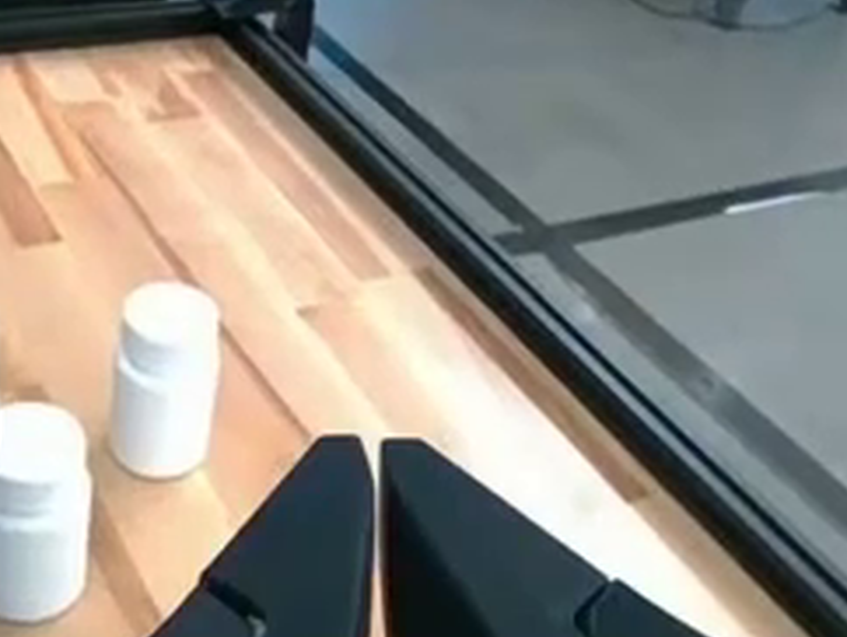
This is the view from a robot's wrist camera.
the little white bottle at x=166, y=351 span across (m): 0.037
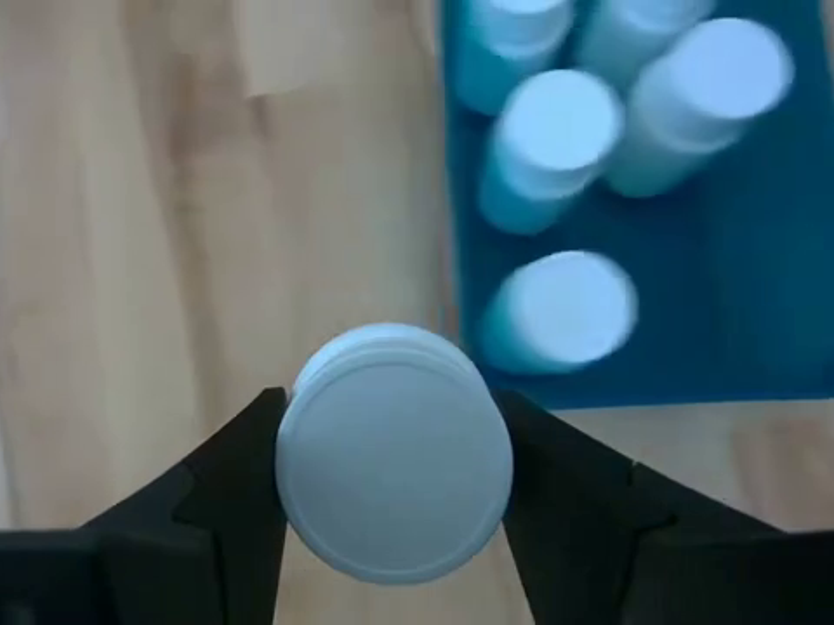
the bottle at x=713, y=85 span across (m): 0.040
